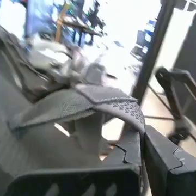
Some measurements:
### Please identify which of the spot at pixel (119, 26) and the spot at pixel (138, 134) is nearest the camera.
spot at pixel (138, 134)

### Please identify which of the spot at pixel (130, 23) and the spot at pixel (164, 175) is nearest the camera.
spot at pixel (164, 175)

### Please identify which of the spot at pixel (121, 151) and the spot at pixel (184, 110) is nearest the camera.
spot at pixel (121, 151)

### In this picture, how far from the camera is the spot at pixel (122, 25)? Give it in meters. Number only.
3.96

